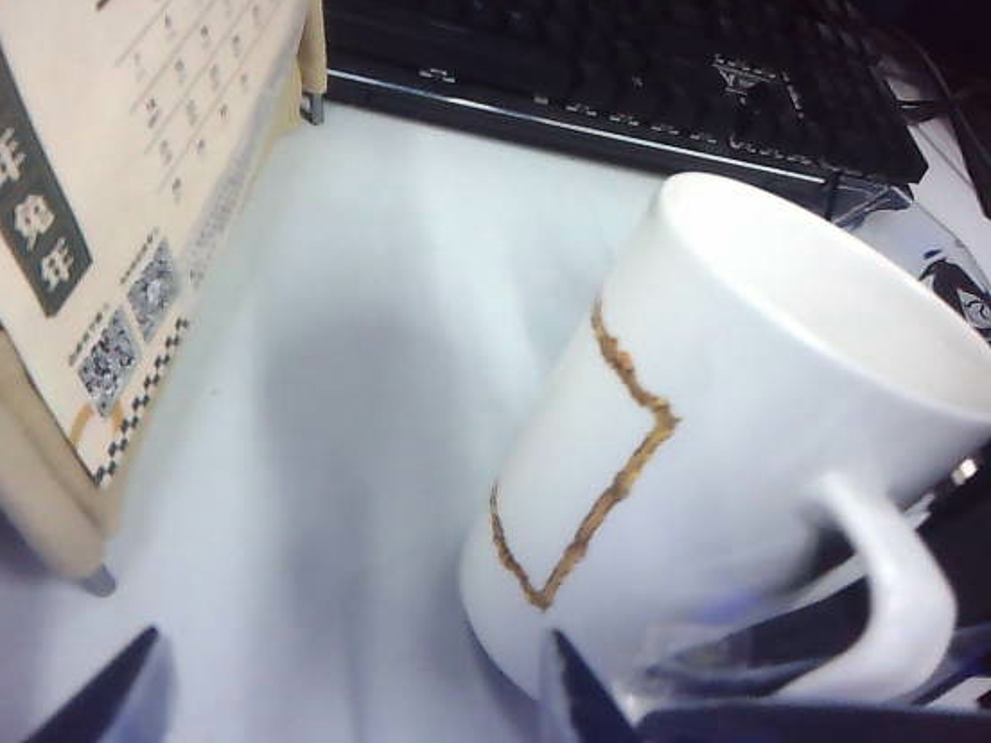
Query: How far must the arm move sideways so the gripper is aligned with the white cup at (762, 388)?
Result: The left-right offset of the white cup at (762, 388) with respect to the end effector is 6 cm to the right.
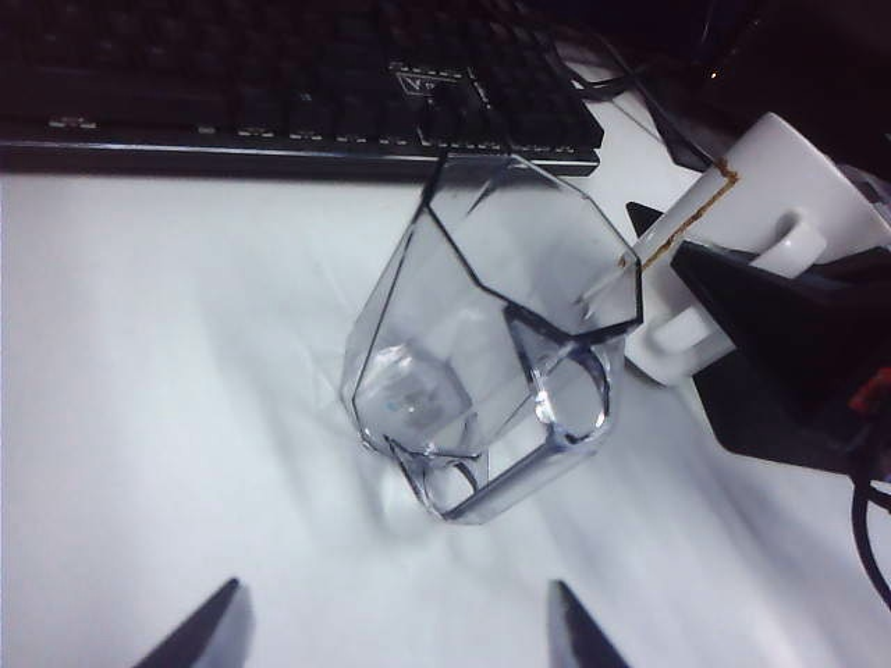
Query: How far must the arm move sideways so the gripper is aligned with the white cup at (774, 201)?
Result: The left-right offset of the white cup at (774, 201) with respect to the end effector is 14 cm to the right.
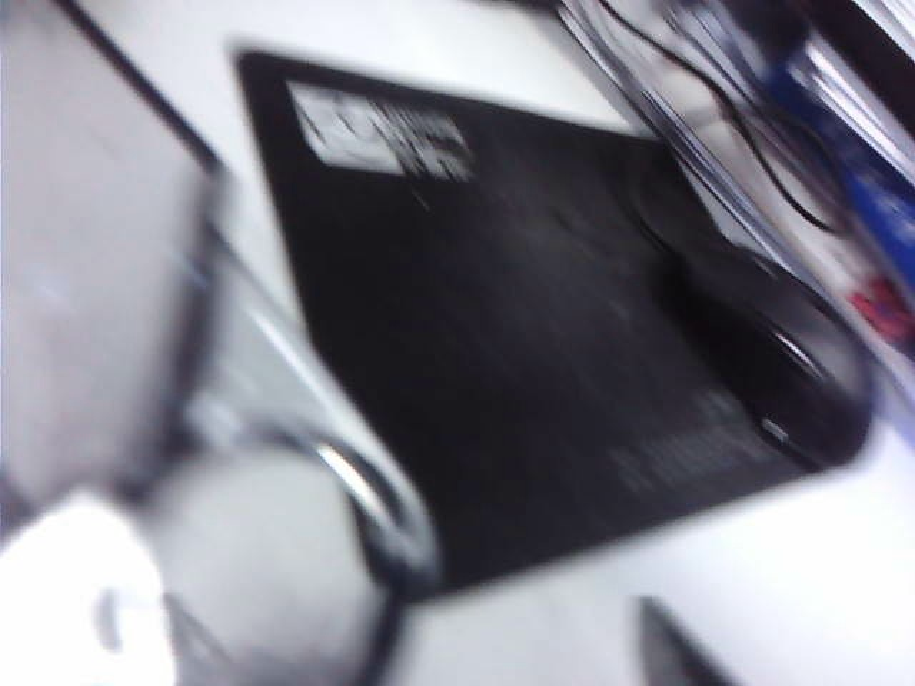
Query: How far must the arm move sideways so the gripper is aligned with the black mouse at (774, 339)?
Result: The left-right offset of the black mouse at (774, 339) with respect to the end effector is 13 cm to the right.
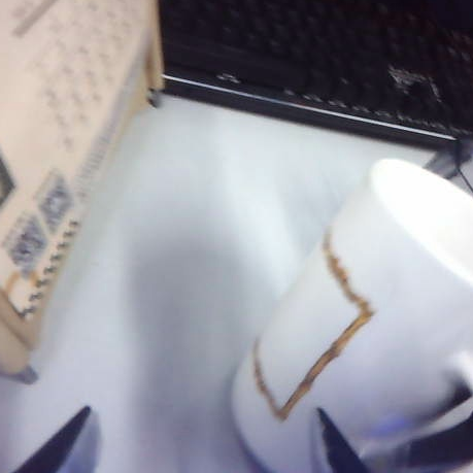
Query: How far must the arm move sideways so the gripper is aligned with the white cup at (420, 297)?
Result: The left-right offset of the white cup at (420, 297) with respect to the end effector is 5 cm to the right.
